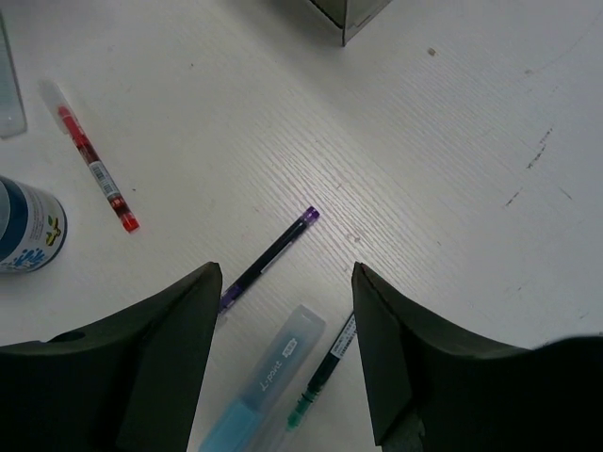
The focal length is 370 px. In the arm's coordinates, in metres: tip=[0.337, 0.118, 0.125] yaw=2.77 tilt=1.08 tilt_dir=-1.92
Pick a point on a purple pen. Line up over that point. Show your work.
Purple pen: pixel (311, 216)
Spot straight below the gripper: (299, 285)
Gap right in the picture ~ 0.008 m
Gap up in the picture ~ 0.048 m
Picture right, in the arm's axes = (cos(yaw), sin(yaw)) = (cos(2.77), sin(2.77)) = (-0.932, 0.363)
Picture up, in the arm's axes = (-sin(yaw), cos(yaw)) = (-0.363, -0.932)
Move = gap right * picture right + gap up * picture up = 0.008 * (-0.932, 0.363) + 0.048 * (-0.363, -0.932) = (-0.025, -0.042) m
Target = tip + move = (0.337, 0.118) + (-0.025, -0.042) = (0.312, 0.076) m
Distance to move = sqrt((-0.025)**2 + (-0.042)**2) = 0.049 m
Lined up before moving (within 0.02 m)? 0.049 >= 0.02, so no
